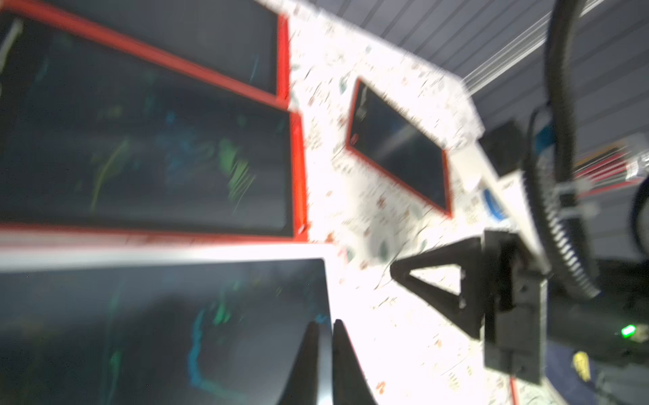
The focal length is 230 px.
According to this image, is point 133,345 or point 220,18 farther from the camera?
point 220,18

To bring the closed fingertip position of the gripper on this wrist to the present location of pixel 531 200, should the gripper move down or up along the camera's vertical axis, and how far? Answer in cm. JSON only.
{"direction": "up", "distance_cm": 5.1}

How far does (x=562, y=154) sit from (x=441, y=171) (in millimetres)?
266

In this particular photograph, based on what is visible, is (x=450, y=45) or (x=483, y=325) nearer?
(x=483, y=325)

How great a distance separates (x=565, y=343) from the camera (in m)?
0.13

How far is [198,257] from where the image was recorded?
0.17m

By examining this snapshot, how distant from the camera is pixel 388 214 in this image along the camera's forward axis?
0.29 m

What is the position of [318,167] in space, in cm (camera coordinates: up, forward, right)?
(3.6, 25.3, -0.6)

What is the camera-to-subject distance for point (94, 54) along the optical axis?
0.17 meters

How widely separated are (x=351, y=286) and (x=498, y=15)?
631 mm

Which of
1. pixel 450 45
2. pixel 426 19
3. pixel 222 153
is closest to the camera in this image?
pixel 222 153

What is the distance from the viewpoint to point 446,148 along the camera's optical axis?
0.44m

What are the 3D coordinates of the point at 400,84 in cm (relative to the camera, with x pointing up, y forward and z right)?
(20.4, 42.1, 14.1)

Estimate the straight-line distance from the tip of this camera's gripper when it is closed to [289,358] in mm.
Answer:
103

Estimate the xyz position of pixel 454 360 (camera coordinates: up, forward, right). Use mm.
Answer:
(-177, 271, 156)

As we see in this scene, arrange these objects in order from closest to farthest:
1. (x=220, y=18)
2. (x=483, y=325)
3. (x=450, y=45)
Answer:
(x=483, y=325) → (x=220, y=18) → (x=450, y=45)

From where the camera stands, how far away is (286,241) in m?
0.20

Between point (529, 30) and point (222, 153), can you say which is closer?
point (222, 153)

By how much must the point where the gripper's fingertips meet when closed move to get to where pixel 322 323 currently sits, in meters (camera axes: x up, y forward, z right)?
(-0.047, 0.100, -0.002)

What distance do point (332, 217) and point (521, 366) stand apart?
16.9 cm

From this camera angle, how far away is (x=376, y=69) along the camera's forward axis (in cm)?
39.1

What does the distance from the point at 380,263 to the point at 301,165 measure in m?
0.13

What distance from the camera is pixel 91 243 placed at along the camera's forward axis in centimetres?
13.7

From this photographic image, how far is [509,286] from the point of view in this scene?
0.15 meters

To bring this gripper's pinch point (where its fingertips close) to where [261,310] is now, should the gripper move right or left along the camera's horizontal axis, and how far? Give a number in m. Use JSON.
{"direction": "left", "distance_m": 0.048}

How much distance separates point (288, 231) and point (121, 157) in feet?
0.43

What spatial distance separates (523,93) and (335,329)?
775 mm
